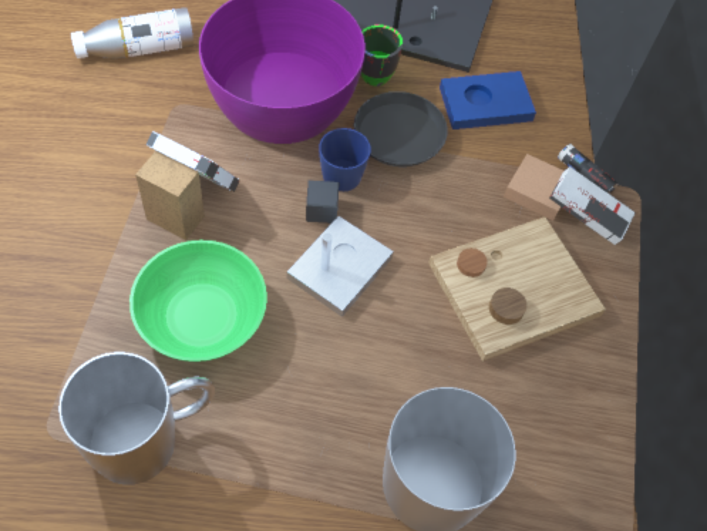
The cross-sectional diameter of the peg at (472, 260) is 30 millimetres.
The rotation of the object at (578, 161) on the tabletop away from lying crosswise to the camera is 49 deg.
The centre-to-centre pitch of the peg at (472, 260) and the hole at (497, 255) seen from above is 31 millimetres.
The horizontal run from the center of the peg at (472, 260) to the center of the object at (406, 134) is 192 millimetres.
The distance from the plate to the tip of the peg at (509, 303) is 13 millimetres.
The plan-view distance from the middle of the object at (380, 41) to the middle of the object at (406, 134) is 97 millimetres.
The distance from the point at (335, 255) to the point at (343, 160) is 132 millimetres.
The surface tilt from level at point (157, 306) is 41 deg.
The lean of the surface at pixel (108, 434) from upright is 90 deg.
